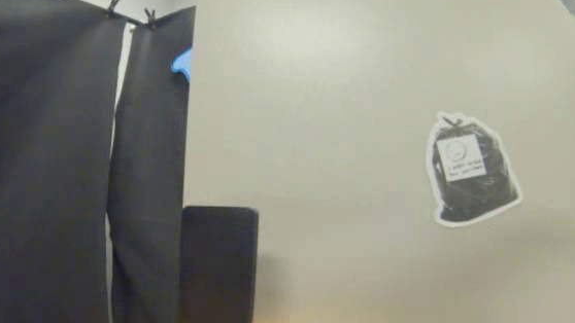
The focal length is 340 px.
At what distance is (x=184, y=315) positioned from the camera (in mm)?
99

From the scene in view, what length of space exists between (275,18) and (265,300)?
6.51 inches

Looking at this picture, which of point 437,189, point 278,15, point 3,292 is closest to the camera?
point 437,189

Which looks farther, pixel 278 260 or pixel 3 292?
pixel 3 292

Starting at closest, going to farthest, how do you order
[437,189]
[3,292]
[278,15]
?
[437,189] → [278,15] → [3,292]

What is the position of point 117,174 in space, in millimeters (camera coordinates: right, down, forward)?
(-272, 18, 483)

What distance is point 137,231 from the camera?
0.448 meters

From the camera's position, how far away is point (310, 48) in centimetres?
15.7

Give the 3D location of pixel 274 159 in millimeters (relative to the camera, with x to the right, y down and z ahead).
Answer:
(-6, -1, 151)

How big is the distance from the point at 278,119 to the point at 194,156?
50 mm

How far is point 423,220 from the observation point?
0.396 feet

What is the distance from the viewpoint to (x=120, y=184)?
475 mm

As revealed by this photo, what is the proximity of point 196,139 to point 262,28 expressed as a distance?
8.0 cm

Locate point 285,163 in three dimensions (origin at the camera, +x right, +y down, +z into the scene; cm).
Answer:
(-0.1, 0.1, 14.9)

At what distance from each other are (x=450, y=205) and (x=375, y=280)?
45 mm

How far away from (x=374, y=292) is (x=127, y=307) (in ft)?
1.447

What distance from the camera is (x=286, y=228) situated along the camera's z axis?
0.141 meters

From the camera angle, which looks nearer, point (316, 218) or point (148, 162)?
point (316, 218)

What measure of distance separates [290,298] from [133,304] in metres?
0.400

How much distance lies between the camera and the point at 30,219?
390 millimetres

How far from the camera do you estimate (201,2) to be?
0.650 ft

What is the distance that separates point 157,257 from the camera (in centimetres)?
43.7
